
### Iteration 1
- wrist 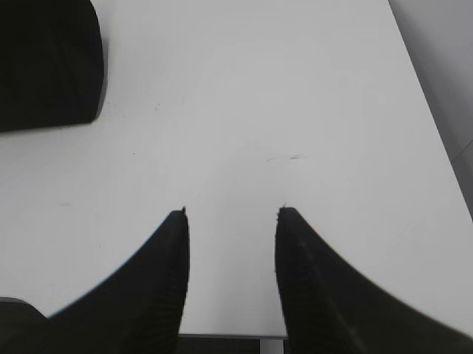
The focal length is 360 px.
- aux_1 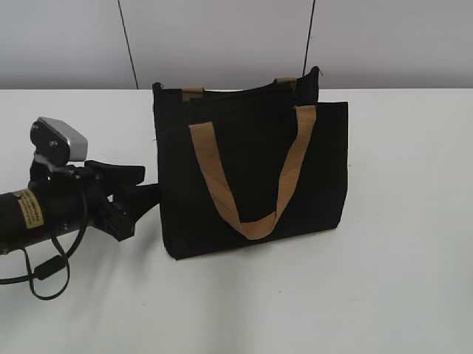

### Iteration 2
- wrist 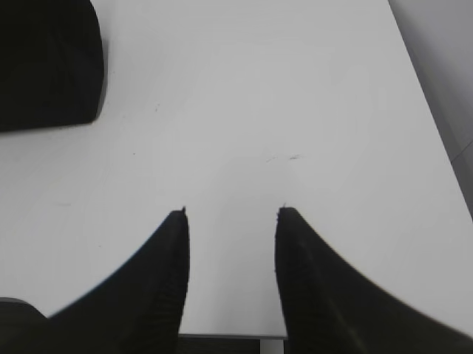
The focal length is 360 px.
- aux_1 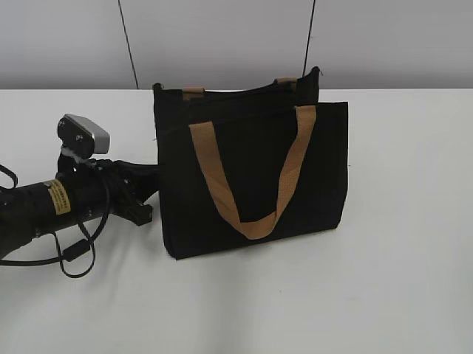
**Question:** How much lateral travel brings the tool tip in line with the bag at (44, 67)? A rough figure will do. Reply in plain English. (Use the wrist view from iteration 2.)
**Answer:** 17 centimeters to the left to line up with the bag at (44, 67).

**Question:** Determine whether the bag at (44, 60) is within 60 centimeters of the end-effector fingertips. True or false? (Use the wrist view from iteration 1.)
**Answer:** true

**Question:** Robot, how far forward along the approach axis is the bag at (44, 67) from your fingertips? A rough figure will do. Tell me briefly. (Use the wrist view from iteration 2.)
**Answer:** The bag at (44, 67) is 25 centimeters ahead.

